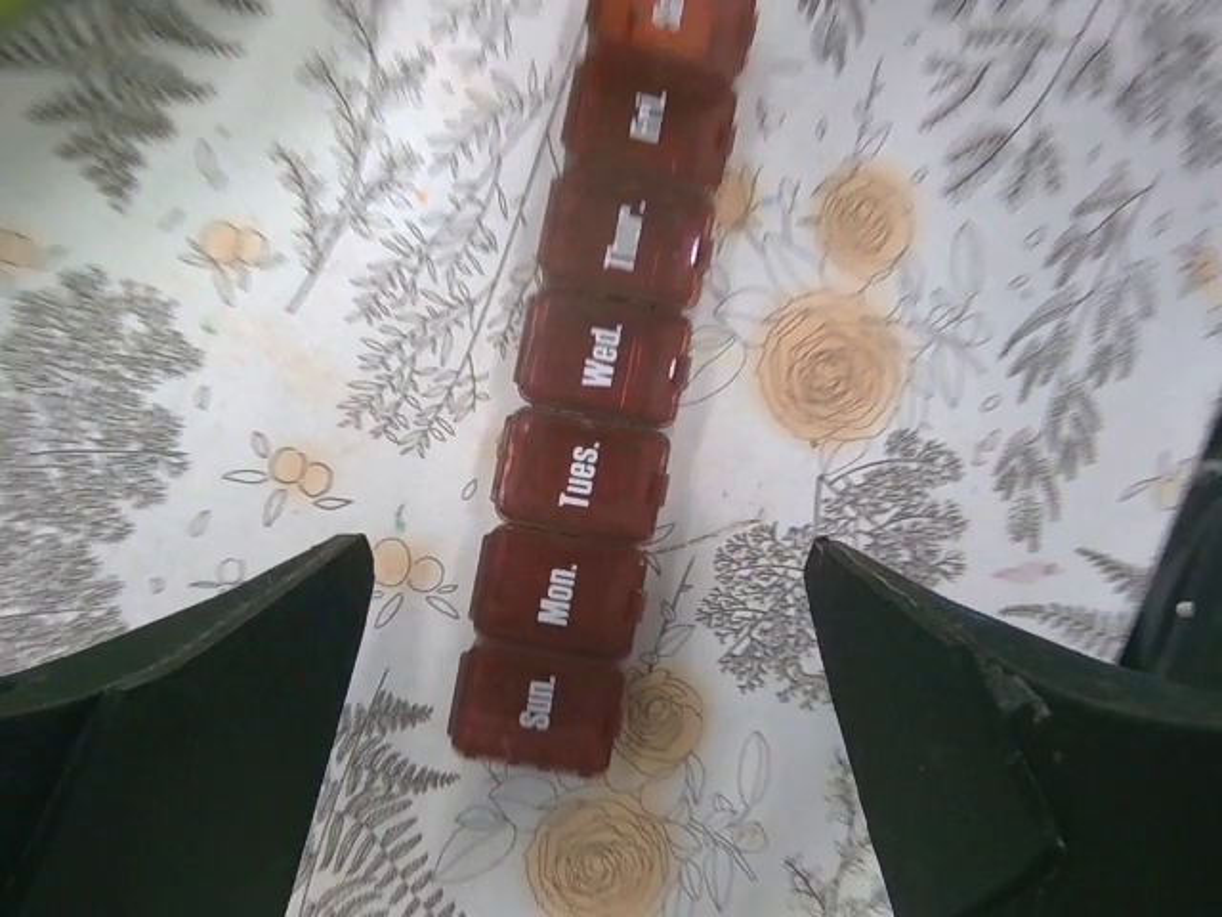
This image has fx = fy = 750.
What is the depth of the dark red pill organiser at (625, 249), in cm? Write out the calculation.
Actual size ≈ 3.9 cm
Edge pixels: (517, 360), (680, 392)
Size in the image = √((680 − 517)² + (392 − 360)²) = 166 px
Distance from the camera = focal length × actual size / size in the image = 750 × 3.9 / 166 = 17.6 cm
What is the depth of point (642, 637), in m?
0.202
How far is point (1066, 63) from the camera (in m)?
0.205
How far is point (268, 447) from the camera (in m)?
0.195
